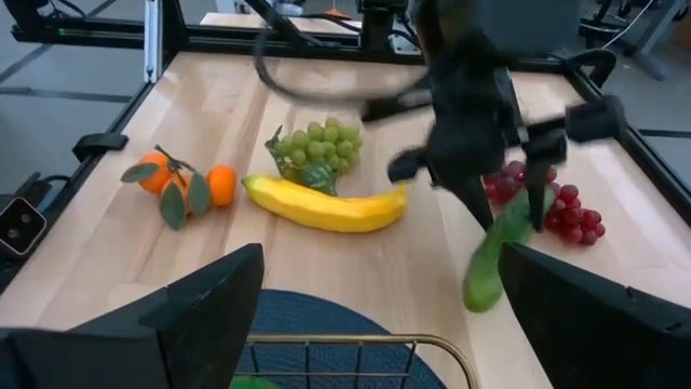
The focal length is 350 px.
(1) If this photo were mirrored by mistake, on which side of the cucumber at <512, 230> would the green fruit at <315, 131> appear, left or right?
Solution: right
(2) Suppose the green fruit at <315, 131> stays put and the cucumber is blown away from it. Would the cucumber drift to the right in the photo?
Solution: yes
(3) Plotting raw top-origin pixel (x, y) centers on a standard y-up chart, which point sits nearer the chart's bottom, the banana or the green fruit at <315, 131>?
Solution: the green fruit
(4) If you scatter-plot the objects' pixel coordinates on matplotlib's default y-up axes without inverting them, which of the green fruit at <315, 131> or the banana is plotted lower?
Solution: the green fruit
